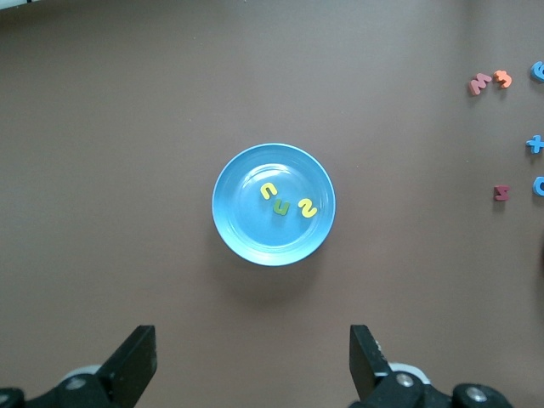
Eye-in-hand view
The blue plate at x=256, y=239 — depth?
Options: 21.7 in | 12.3 in
21.7 in
Kindly provide the distance between the spot at pixel x=22, y=239 and the spot at pixel x=120, y=30.
Options: 9.2 in | 5.7 in | 15.1 in
15.1 in
Is the spot at pixel x=495, y=70 in excess of 9 in from the lens?
Options: Yes | No
Yes
What is the depth value of the spot at pixel x=254, y=378?
Options: 10.8 in | 22.7 in | 47.7 in
22.7 in
Please report the distance between the lens and the spot at pixel x=120, y=30.
Options: 51.3 in | 20.7 in | 32.6 in
20.7 in
need distance the spot at pixel x=390, y=50 to the blue plate at x=256, y=239
Options: 15.0 in | 28.0 in
15.0 in
